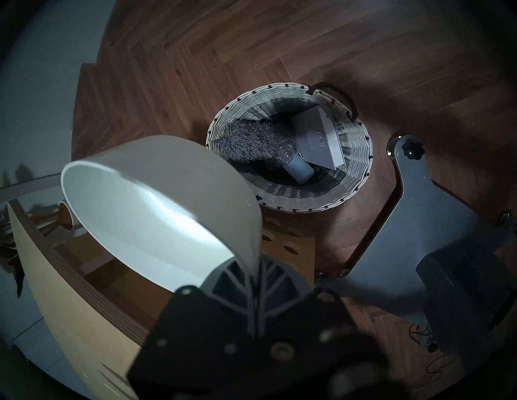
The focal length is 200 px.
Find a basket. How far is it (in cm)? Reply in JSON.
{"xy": [361, 168], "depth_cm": 46.8}
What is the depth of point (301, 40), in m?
0.664
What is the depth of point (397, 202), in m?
0.644
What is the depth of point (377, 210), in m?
0.745
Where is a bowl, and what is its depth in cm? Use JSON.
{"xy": [157, 206], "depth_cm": 16.4}
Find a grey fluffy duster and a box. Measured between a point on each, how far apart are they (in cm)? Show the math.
Grey fluffy duster: pixel (252, 139), depth ~ 57.1 cm
Box: pixel (321, 136), depth ~ 48.8 cm
Difference in the image plane ~ 17.9 cm
Depth difference = 57.1 - 48.8 = 8.3 cm
Distance = sqrt(difference in the image plane**2 + depth difference**2) = sqrt(17.9**2 + 8.3**2) = 19.7 cm
